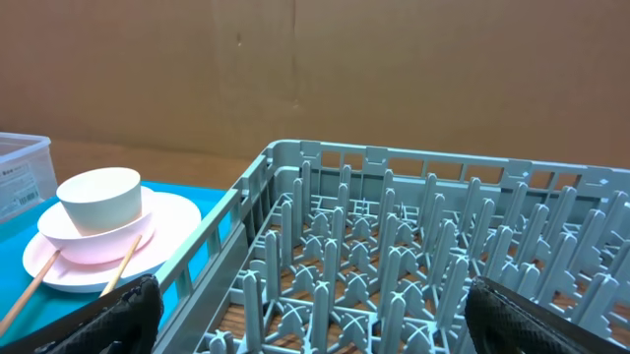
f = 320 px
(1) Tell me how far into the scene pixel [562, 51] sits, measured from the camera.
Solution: 48.4 centimeters
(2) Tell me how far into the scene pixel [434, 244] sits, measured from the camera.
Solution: 38.2 centimeters
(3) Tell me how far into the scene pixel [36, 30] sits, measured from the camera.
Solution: 64.4 centimeters
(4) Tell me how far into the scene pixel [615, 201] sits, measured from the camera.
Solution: 37.1 centimeters
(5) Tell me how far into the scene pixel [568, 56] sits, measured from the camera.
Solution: 48.5 centimeters
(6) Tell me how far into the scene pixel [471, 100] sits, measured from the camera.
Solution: 53.8 centimeters
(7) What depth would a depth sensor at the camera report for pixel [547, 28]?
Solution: 47.5 centimeters
